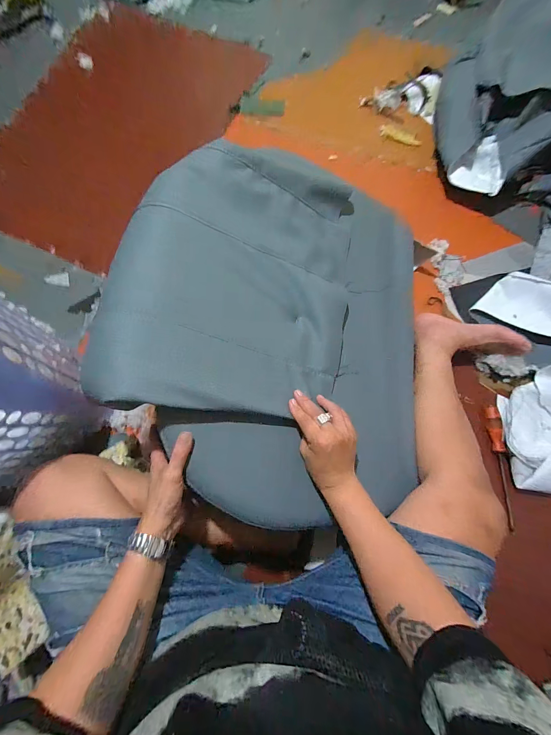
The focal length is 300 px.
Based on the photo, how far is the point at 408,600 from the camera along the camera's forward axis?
0.344 m

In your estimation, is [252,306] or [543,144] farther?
[543,144]

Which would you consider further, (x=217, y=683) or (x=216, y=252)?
(x=216, y=252)

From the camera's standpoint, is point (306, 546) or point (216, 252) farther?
point (306, 546)

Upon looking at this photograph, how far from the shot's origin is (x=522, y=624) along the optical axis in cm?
64.0

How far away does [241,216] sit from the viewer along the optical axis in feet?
1.755

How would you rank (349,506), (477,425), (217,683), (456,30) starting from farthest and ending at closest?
(456,30) > (477,425) > (349,506) > (217,683)

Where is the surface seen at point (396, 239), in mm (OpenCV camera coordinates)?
(275, -291, 693)

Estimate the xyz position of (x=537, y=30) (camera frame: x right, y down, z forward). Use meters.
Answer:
(0.653, -0.842, 0.760)

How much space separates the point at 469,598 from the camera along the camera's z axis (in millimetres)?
411

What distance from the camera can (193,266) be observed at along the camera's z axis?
1.566 ft

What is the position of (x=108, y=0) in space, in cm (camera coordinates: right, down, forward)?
(-56.6, -124.5, 103.2)

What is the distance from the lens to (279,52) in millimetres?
976

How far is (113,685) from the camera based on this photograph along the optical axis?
1.060 ft

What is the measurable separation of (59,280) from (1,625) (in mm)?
741

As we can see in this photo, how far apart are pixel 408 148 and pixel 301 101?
1.159 ft

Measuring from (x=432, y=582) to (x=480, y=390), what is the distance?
51.6 centimetres

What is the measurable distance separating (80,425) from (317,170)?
0.706 meters

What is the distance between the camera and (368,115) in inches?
35.65

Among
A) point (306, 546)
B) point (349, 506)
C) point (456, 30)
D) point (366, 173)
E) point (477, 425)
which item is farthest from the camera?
point (456, 30)

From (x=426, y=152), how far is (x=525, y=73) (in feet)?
0.794

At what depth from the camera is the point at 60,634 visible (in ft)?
1.259

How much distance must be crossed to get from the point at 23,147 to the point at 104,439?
3.218 feet
